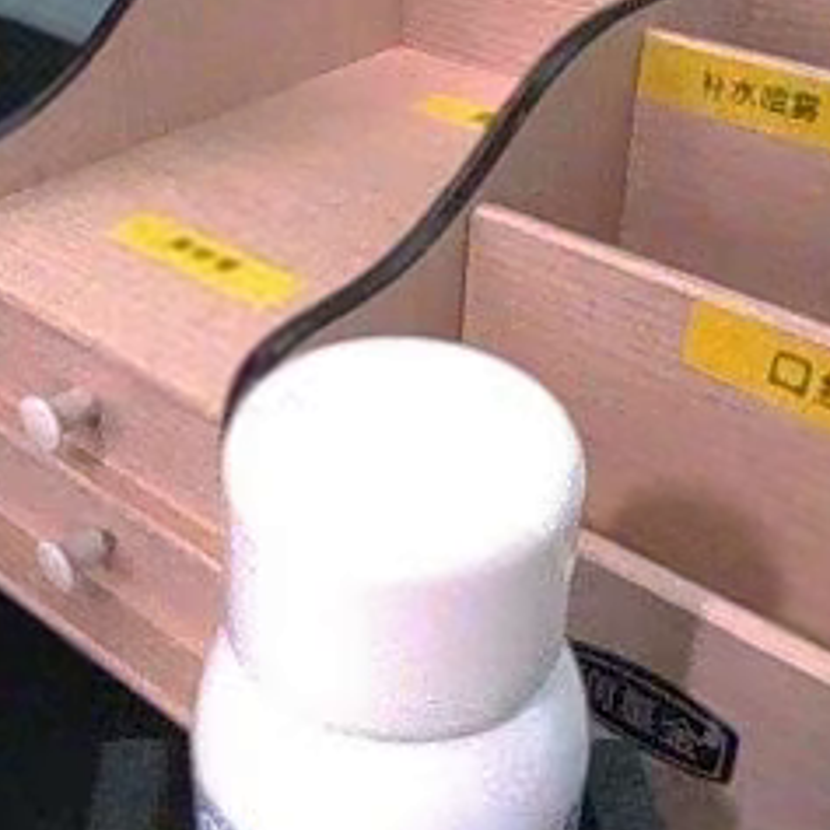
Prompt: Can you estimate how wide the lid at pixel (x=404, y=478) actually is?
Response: 1.3 inches

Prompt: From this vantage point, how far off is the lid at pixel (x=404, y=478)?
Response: 5.1 inches

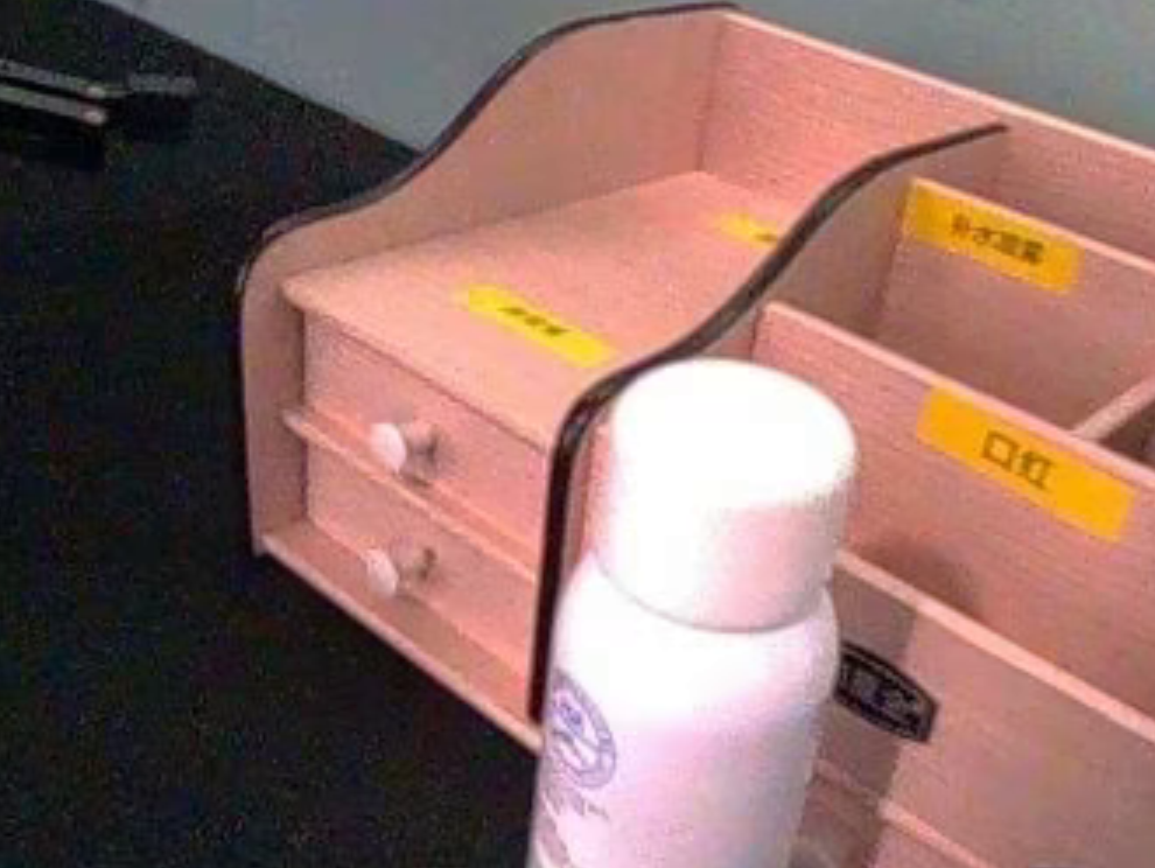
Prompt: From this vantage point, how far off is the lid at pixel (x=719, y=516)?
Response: 7.3 inches

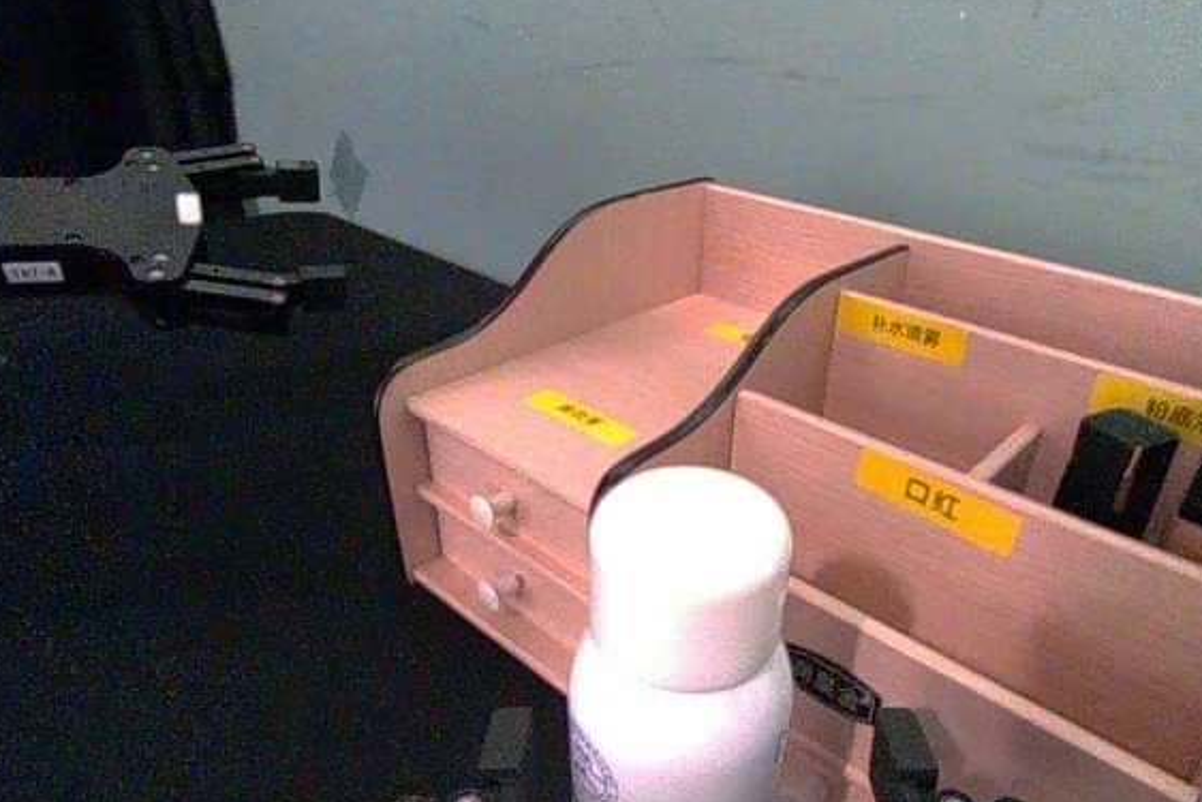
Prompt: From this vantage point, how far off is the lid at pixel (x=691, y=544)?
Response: 5.6 inches

